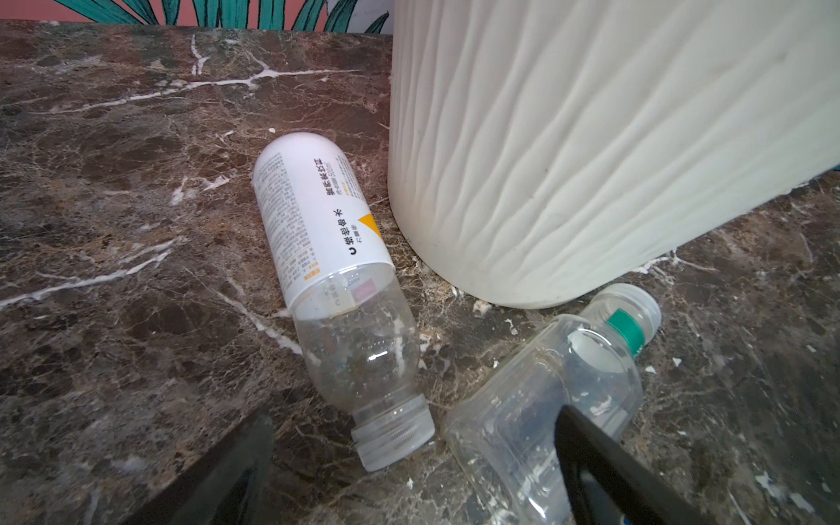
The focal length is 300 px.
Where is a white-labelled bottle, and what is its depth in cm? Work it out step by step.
Location: (342, 294)
Edge pixels: (292, 133), (398, 459)
Size in pixels = √((398 - 292)² + (459 - 133)²) = 343 px
True size ≈ 18.1 cm
Distance = focal length × true size / size in pixels = 300 × 18.1 / 343 = 15.8 cm
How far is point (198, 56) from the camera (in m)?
0.315
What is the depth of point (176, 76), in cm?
29.5
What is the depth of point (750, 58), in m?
0.073
